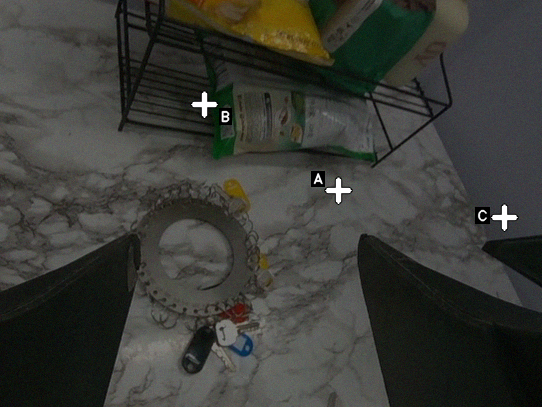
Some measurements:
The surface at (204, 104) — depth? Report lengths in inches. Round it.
The surface at (204, 104) sits about 21 inches away.
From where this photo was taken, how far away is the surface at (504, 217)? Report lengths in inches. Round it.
32 inches or so.
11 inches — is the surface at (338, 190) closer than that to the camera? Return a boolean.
false
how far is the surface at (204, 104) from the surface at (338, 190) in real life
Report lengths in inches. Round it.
Roughly 9 inches in a straight line.
